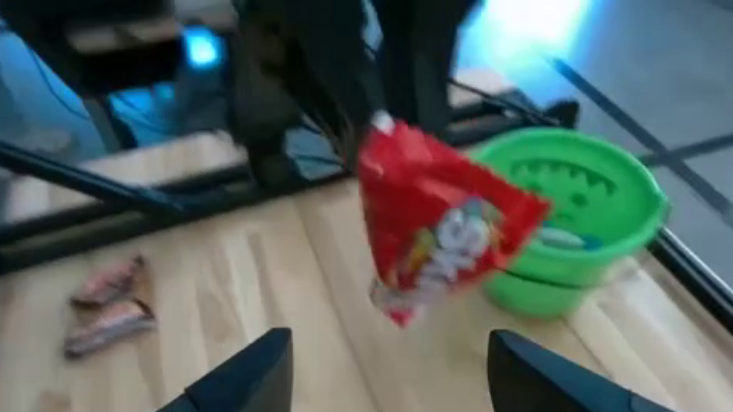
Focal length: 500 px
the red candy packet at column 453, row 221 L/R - Right.
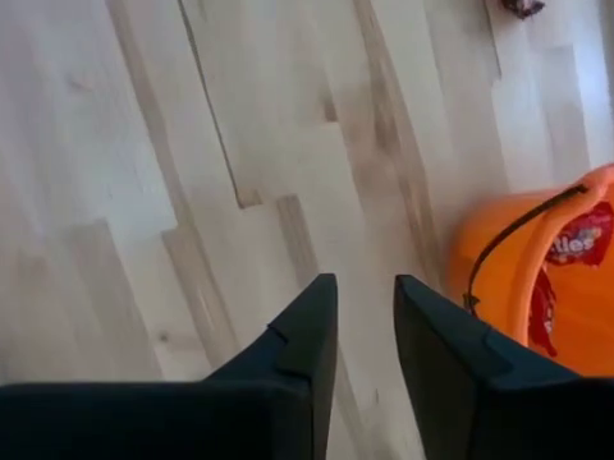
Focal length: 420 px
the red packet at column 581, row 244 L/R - Right.
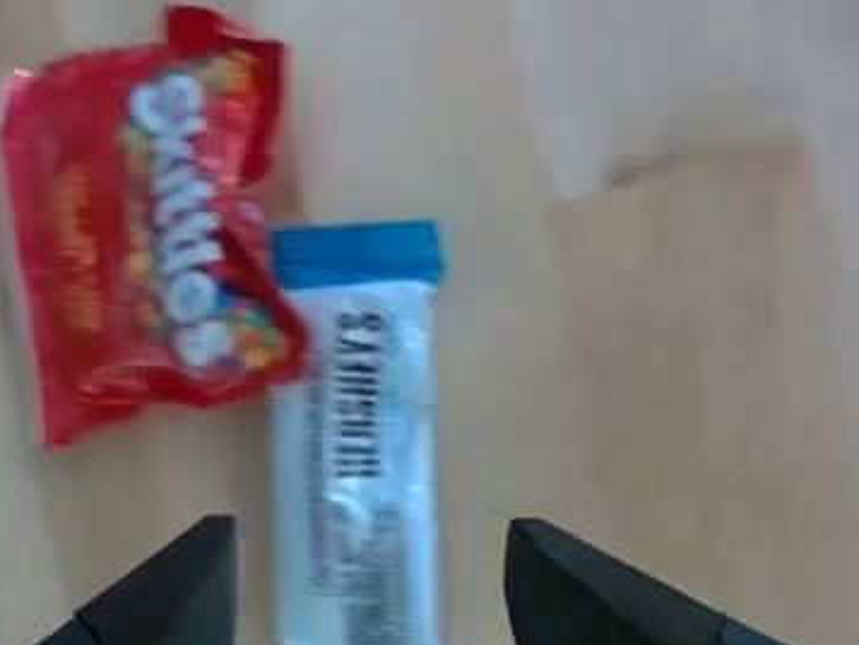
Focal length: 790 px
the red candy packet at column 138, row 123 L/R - Left.
